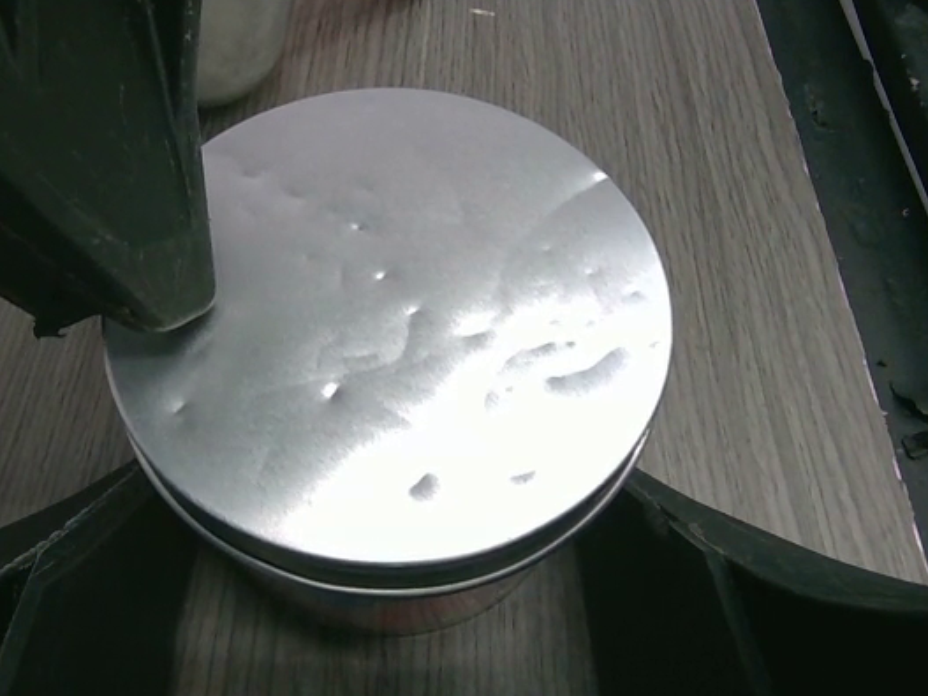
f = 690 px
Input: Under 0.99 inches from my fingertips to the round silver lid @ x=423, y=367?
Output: no
